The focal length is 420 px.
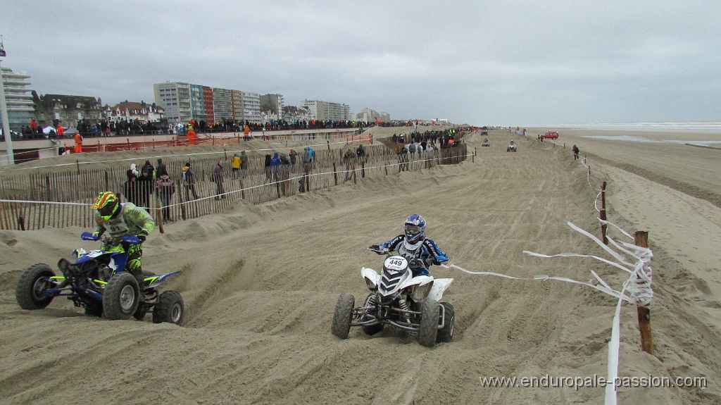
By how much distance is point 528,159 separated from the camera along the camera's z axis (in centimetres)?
3419

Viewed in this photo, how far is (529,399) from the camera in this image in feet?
11.5

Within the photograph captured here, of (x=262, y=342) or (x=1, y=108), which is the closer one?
(x=262, y=342)

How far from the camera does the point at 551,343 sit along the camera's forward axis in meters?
4.71

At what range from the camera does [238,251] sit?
9.08 meters

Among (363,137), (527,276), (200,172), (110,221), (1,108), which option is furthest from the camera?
(363,137)

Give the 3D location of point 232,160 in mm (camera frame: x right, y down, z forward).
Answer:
(-4974, -1617, 16359)

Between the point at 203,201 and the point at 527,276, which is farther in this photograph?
the point at 203,201

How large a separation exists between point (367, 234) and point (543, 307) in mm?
5962

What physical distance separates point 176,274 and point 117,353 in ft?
11.2

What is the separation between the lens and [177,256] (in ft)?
30.1

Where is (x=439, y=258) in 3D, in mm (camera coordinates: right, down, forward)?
(1132, 795, 6004)

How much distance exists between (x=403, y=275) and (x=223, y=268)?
12.8 ft

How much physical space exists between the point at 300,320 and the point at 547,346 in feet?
10.4

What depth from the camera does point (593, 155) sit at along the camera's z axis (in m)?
33.2

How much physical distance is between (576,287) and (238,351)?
5.65 metres

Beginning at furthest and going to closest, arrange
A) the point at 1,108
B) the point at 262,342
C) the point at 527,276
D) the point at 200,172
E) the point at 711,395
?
the point at 1,108 → the point at 200,172 → the point at 527,276 → the point at 262,342 → the point at 711,395

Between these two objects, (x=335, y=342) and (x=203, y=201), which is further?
(x=203, y=201)

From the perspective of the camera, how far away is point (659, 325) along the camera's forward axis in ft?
15.4

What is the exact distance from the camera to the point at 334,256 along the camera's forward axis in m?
9.51

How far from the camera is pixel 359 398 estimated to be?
356cm

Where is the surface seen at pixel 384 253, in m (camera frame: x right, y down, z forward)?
(0.36, 0.75, 6.16)

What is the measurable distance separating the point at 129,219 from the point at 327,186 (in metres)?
12.0
